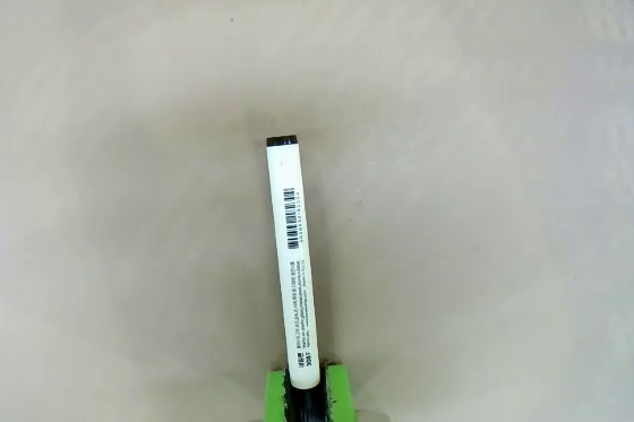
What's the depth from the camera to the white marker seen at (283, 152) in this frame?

4.8 inches.

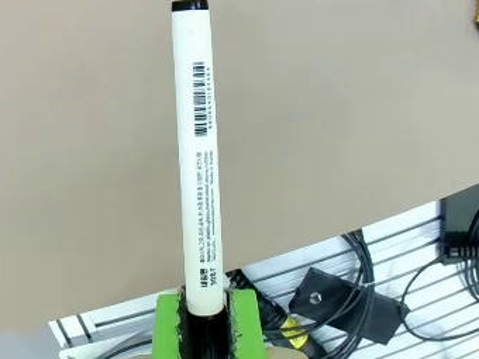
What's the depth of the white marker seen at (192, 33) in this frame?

4.6 inches.

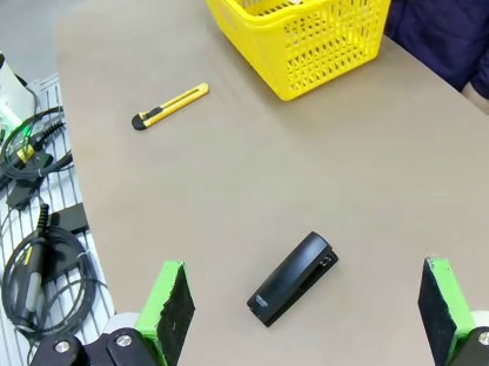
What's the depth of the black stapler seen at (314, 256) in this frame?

17.9 inches.

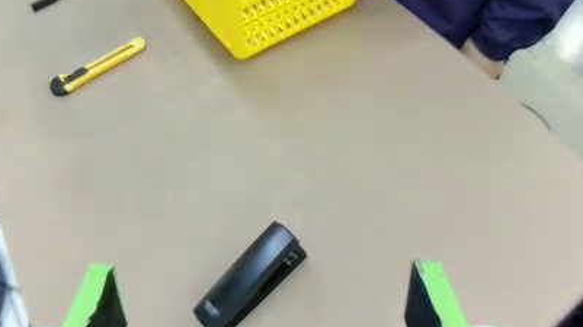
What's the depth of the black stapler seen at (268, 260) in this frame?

17.7 inches.

